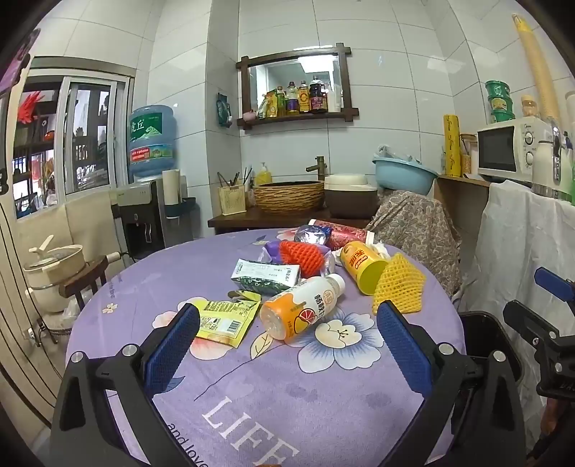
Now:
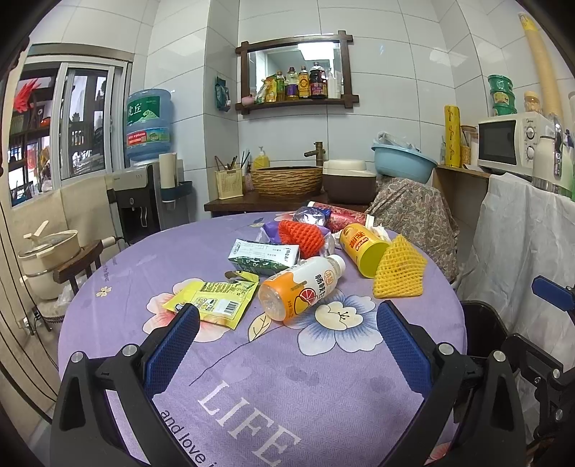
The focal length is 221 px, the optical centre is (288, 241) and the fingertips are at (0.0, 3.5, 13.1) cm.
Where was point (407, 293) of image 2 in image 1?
[406, 309]
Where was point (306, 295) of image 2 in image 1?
[305, 315]
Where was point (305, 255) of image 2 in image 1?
[306, 275]
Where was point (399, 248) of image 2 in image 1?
[398, 266]
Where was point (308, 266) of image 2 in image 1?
[308, 287]
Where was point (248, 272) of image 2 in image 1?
[251, 292]
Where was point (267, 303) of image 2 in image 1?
[268, 323]
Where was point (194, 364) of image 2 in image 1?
[199, 381]
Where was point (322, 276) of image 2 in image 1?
[321, 297]
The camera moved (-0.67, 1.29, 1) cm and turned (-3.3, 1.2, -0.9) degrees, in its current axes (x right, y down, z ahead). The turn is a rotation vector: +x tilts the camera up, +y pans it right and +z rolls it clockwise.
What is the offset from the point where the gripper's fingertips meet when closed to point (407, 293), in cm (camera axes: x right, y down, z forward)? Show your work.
Match in image 1: (406, 309)
Lens distortion: too large to triangulate
Depth by eye: about 29.9 cm
Right of the camera: about 18.3 cm
Down from the camera: about 8.0 cm
From the fingertips = (right, down, depth) - fingertips = (18.3, 8.0, 29.9) - (0.0, 3.5, 13.1) = (18.3, 4.5, 16.8) cm
Between the fingers? no
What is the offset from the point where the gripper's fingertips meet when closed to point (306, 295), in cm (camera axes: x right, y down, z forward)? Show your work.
Match in image 1: (305, 315)
Lens distortion: small
Without the rotation = (305, 315) rotated by (3.3, -1.2, 0.9) degrees = (299, 301)
Disparity in x = 299 - 306 = -7 px, too small to triangulate
Depth by eye: about 26.6 cm
Right of the camera = (x - centre x) * depth / focal length = (306 - 288) * 26.6 / 221 = 2.2 cm
Down from the camera = (y - centre y) * depth / focal length = (295 - 241) * 26.6 / 221 = 6.5 cm
From the fingertips = (right, down, depth) - fingertips = (2.2, 6.5, 26.6) - (0.0, 3.5, 13.1) = (2.2, 3.0, 13.5) cm
Between the fingers? no
